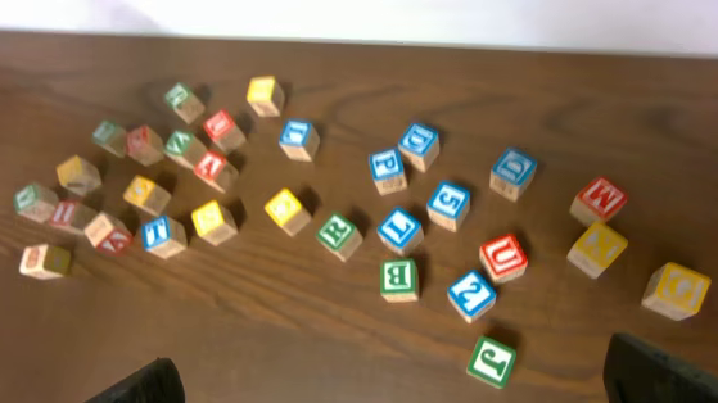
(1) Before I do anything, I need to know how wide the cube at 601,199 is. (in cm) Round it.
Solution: approximately 4 cm
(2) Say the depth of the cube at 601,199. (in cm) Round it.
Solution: approximately 35 cm
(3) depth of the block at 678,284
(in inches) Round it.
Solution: approximately 12 in
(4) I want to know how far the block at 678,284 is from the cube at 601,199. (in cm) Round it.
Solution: approximately 9 cm
